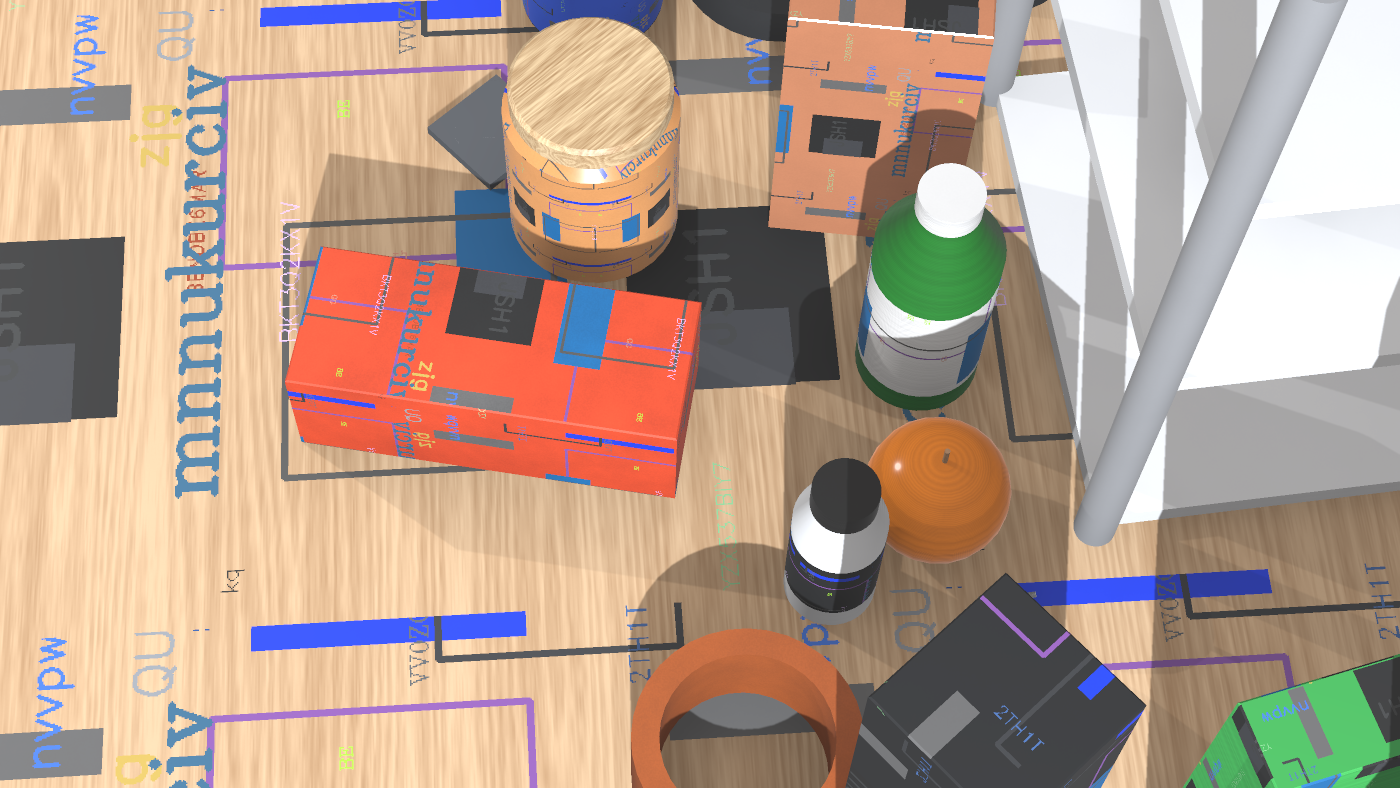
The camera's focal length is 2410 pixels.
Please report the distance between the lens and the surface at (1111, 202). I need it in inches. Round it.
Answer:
About 41 in from the camera.
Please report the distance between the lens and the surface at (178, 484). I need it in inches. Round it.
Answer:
About 45 in from the camera.
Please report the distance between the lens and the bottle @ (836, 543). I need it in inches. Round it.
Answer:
About 41 in from the camera.
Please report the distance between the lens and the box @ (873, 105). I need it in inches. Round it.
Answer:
About 43 in from the camera.
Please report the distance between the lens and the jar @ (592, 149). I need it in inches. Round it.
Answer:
About 43 in from the camera.
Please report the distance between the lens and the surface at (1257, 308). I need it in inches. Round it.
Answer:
About 40 in from the camera.
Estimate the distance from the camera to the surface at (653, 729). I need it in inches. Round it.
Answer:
About 41 in.
